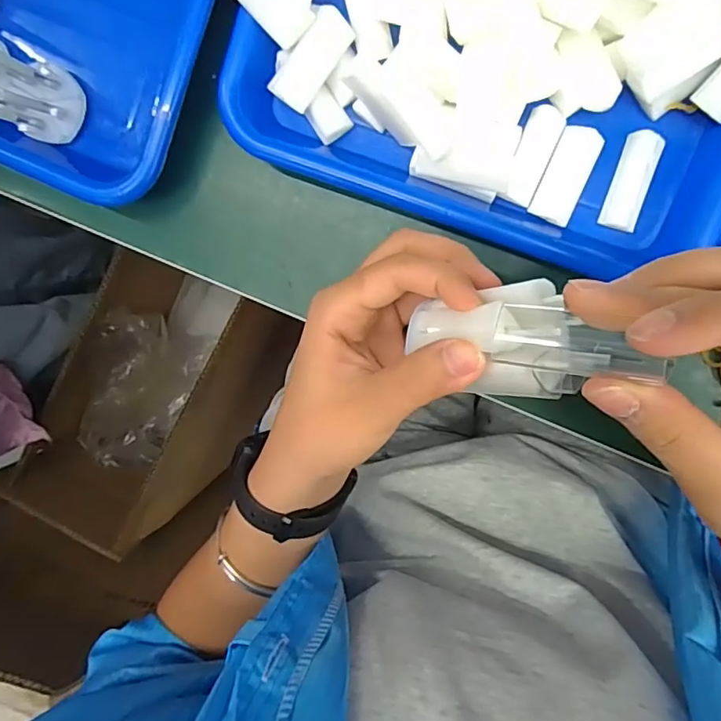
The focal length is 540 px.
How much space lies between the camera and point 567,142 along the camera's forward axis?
0.262 metres

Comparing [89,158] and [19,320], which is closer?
[89,158]

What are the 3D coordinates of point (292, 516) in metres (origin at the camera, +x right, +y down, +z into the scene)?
(-0.032, 0.076, 0.266)

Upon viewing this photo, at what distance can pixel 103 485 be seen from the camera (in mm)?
775

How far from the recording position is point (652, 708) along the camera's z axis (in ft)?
0.756

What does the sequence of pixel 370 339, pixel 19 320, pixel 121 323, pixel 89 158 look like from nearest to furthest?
1. pixel 370 339
2. pixel 89 158
3. pixel 19 320
4. pixel 121 323

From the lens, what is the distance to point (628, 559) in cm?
36.3

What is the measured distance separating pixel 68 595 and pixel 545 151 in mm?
754

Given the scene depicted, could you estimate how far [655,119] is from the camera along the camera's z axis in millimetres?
256

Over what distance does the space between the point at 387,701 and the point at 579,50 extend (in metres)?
0.299

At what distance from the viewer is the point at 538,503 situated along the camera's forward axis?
371 mm

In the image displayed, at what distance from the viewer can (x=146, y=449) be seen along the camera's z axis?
2.663 ft

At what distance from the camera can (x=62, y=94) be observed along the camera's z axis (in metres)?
0.286

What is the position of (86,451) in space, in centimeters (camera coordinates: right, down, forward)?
(-37.3, 12.4, 76.4)

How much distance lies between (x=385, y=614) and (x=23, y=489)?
59.4 centimetres

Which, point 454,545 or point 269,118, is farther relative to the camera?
point 454,545

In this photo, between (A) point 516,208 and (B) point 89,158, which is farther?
(B) point 89,158

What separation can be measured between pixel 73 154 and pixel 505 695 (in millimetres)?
345

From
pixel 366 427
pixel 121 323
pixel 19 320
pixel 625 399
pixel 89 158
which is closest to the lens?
pixel 625 399

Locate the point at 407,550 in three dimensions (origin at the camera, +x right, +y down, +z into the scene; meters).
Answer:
(0.034, 0.133, 0.381)

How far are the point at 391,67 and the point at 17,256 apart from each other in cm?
65.9

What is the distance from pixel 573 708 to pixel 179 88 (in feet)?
1.090

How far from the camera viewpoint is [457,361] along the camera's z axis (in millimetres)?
191
